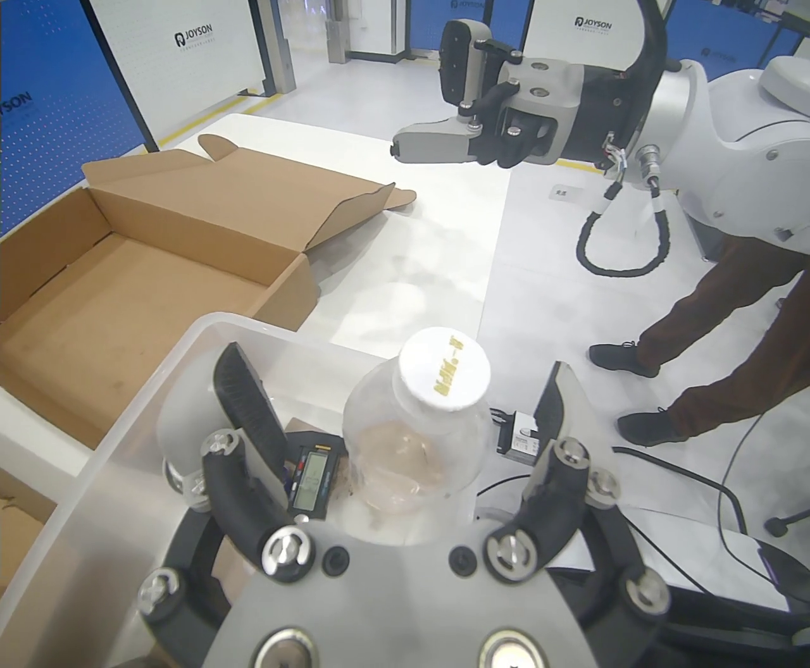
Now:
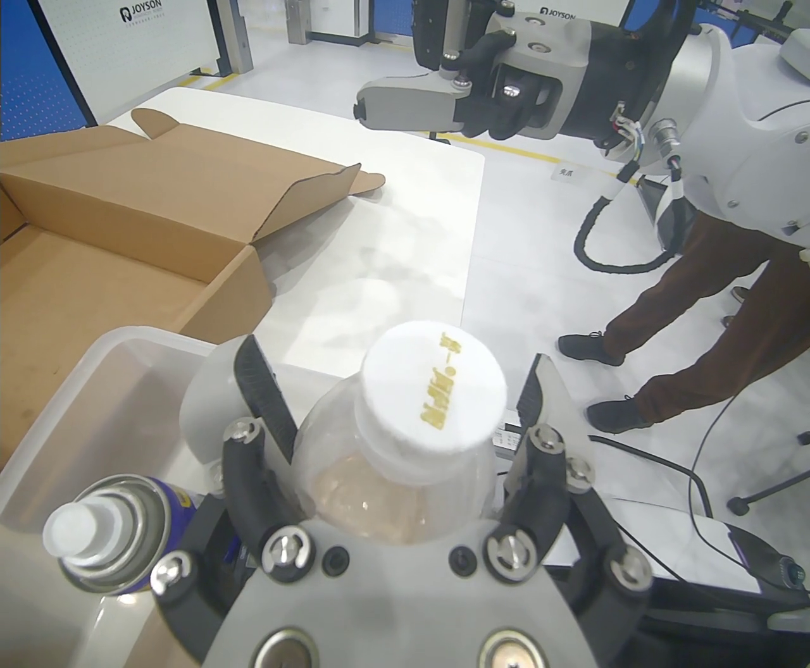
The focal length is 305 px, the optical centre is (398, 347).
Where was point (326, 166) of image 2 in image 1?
[366, 186]
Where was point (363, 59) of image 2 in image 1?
[399, 76]
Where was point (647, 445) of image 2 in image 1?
[680, 459]
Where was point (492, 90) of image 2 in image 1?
[500, 129]
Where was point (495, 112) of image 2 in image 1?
[500, 148]
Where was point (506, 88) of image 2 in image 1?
[509, 129]
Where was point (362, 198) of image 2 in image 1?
[395, 212]
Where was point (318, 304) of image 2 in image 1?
[355, 304]
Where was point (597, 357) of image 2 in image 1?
[630, 367]
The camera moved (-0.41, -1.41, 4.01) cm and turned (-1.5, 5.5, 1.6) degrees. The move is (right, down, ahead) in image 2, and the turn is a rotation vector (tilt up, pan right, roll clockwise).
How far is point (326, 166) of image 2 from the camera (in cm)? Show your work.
Match in image 1: (366, 186)
Lens distortion: small
Without the rotation = (366, 186) rotated by (1.5, -5.5, -1.6) degrees = (331, 174)
Disparity in y = 174 - 166 = 8 px, too small to triangulate
Depth: about 42.5 cm
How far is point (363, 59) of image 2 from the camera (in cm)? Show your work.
Match in image 1: (399, 76)
Lens distortion: too large to triangulate
Depth: about 293.3 cm
